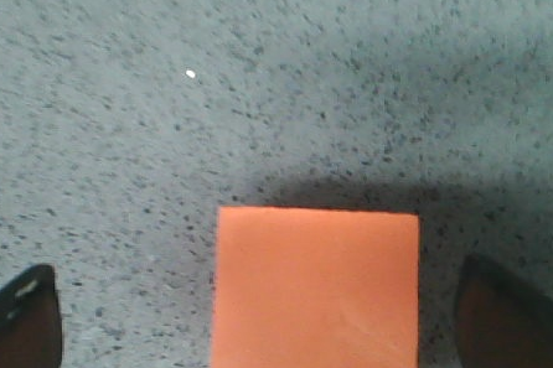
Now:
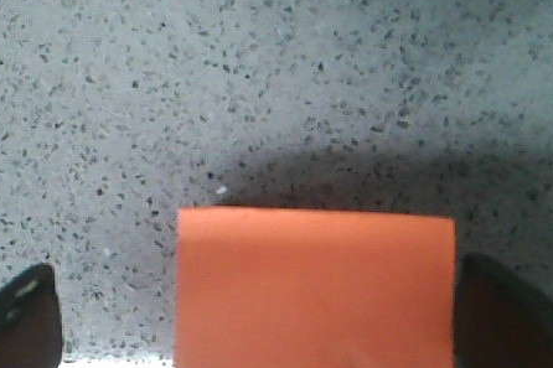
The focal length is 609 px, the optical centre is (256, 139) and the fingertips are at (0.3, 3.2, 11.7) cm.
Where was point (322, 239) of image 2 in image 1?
[323, 229]
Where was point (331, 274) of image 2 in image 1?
[330, 254]
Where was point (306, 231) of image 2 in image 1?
[312, 223]
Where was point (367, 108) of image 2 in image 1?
[359, 146]
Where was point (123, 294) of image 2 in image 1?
[163, 292]
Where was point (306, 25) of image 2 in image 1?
[312, 83]
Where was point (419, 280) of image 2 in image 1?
[393, 258]
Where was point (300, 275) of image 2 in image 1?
[307, 255]
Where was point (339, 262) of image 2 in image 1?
[335, 245]
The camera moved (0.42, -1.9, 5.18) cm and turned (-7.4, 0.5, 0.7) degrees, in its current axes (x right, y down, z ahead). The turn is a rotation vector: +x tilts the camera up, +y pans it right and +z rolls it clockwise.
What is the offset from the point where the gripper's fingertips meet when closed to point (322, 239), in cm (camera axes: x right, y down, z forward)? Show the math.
Match in image 1: (323, 229)
Lens distortion: small
Without the rotation = (323, 229) rotated by (7.4, -0.5, -0.7) degrees = (318, 149)
Shift in y = 149 - 239 = -90 px
Pixels from centre = 149 - 139 = 10 px
Depth = (focal length · move down - pixels from centre · move ahead) / shift = (609 · (-1.9) - 10 · 5.18) / (-90) = (-1157.1 - 51.8) / (-90) = -1208.9 / (-90) = 13.4 cm
Right of the camera = (x - centre x) · depth / focal length = (322 - 256) · 13.4 / 609 = 1.5 cm
Down from the camera = (y - centre y) · depth / focal length = (239 - 139) · 13.4 / 609 = 2.2 cm
From the fingertips = (right, down, depth) - fingertips = (1.5, 2.2, 13.4) - (0.3, 3.2, 11.7) = (1.2, -1.0, 1.7) cm
Is that point where the fingertips would close? no
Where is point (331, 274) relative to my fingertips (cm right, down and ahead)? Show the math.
Match in image 1: (330, 254)
Lens distortion: small
Without the rotation = (330, 254) rotated by (7.4, -0.5, -0.7) degrees = (324, 173)
Shift in y = 173 - 274 = -101 px
Pixels from centre = 173 - 139 = 34 px
Depth = (focal length · move down - pixels from centre · move ahead) / shift = (609 · (-1.9) - 34 · 5.18) / (-101) = (-1157.1 - 176.12) / (-101) = -1333.22 / (-101) = 13.2 cm
Right of the camera = (x - centre x) · depth / focal length = (331 - 256) · 13.2 / 609 = 1.6 cm
Down from the camera = (y - centre y) · depth / focal length = (274 - 139) · 13.2 / 609 = 2.9 cm
From the fingertips = (right, down, depth) - fingertips = (1.6, 2.9, 13.2) - (0.3, 3.2, 11.7) = (1.3, -0.3, 1.5) cm
Is that point where the fingertips would close? no
